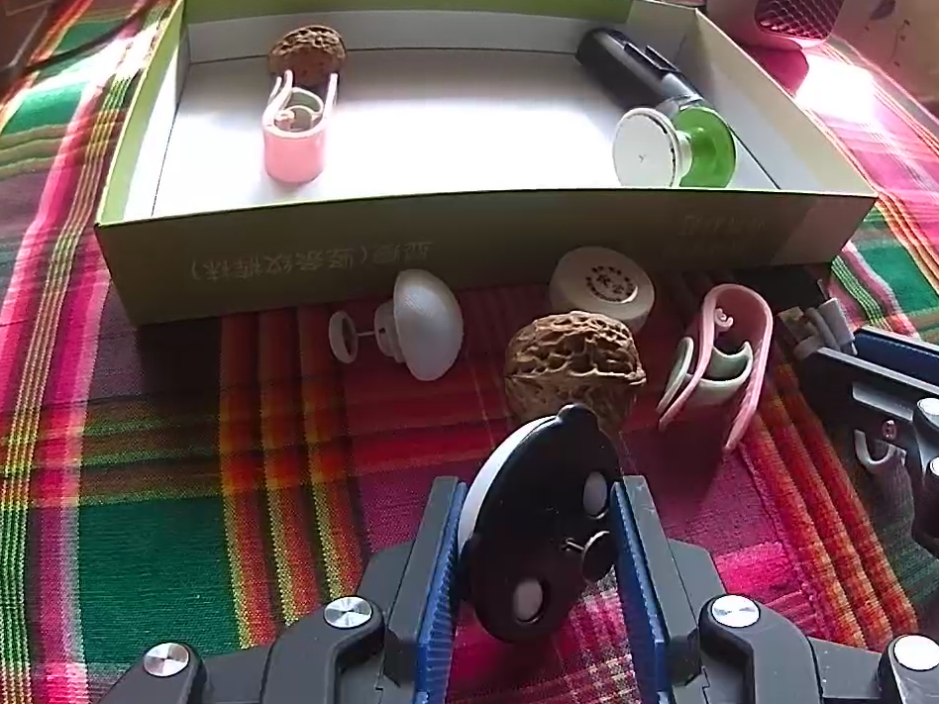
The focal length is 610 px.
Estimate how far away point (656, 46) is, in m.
0.277
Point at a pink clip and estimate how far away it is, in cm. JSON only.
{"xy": [710, 375], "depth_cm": 15.3}
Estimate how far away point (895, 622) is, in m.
0.129
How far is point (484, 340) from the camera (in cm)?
15.8
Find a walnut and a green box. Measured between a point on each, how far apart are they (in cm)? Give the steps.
Walnut: pixel (577, 357), depth ≈ 12.8 cm
Green box: pixel (468, 134), depth ≈ 21.2 cm
Difference in the image plane ≈ 8.5 cm
Depth difference = 21.2 - 12.8 = 8.4 cm
Distance = sqrt(difference in the image plane^2 + depth difference^2) = sqrt(8.5^2 + 8.4^2) = 12.0 cm
